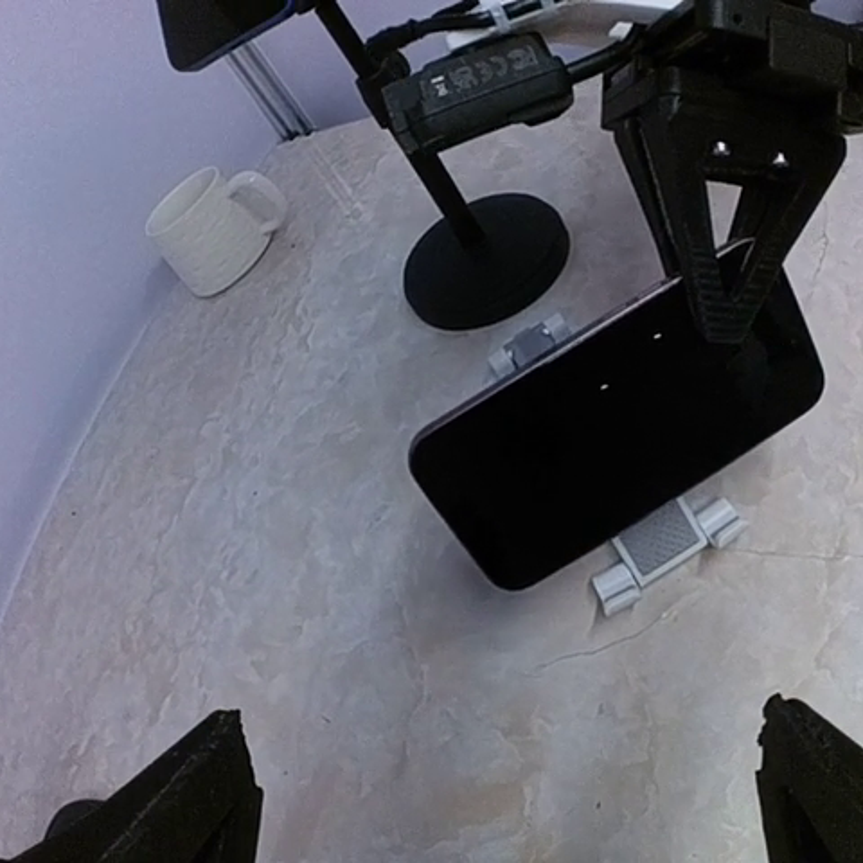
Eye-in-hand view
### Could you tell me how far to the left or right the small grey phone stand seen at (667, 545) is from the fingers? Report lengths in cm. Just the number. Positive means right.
6.8

